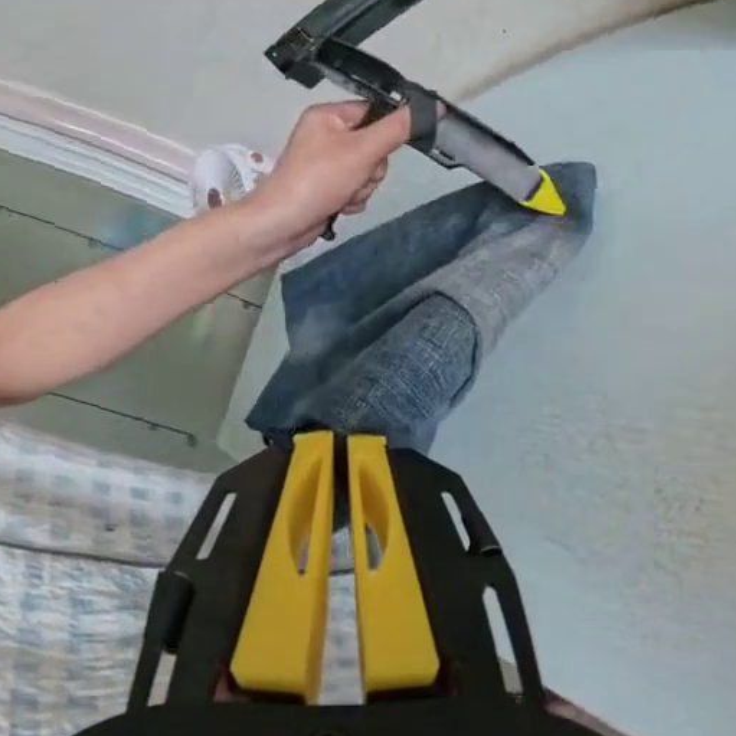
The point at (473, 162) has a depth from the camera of 247 millimeters.
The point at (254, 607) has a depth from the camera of 62 millimeters.
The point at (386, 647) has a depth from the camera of 57 millimeters.
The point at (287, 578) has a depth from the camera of 68 millimeters.
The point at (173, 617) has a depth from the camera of 60 millimeters.
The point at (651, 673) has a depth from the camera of 171 millimeters.
